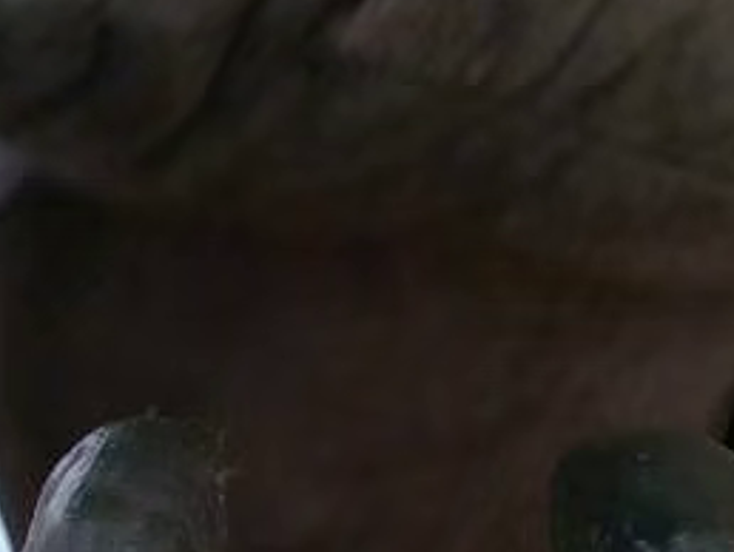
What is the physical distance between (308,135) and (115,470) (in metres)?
0.134

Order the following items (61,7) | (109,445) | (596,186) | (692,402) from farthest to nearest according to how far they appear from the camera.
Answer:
(692,402), (596,186), (61,7), (109,445)

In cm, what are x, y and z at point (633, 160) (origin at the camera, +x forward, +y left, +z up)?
(22.4, -5.0, 2.1)

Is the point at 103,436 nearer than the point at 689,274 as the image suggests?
Yes

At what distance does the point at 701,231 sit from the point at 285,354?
103 mm

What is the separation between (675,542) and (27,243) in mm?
199

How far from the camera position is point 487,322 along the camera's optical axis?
297 millimetres

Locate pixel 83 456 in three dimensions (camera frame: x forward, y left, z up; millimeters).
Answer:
(87, 22, -14)

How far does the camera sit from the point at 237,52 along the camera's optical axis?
197mm

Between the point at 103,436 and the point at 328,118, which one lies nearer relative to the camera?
the point at 103,436

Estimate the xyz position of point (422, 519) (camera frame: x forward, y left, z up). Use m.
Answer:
(0.341, -0.016, -0.073)

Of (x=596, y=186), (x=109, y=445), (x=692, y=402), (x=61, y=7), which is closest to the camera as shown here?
(x=109, y=445)

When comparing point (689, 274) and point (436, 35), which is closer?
point (436, 35)

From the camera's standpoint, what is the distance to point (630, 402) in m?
0.334

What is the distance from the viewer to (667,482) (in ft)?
0.271

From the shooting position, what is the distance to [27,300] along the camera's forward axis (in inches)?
10.31

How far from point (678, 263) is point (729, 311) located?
0.283 feet

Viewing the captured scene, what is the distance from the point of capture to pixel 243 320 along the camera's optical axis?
0.904ft

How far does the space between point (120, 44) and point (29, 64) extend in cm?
1.7

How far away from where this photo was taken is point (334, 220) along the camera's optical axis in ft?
0.740

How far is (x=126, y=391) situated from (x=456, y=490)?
108 millimetres

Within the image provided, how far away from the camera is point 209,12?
19.4 centimetres

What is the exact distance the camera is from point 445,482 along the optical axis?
1.092 feet
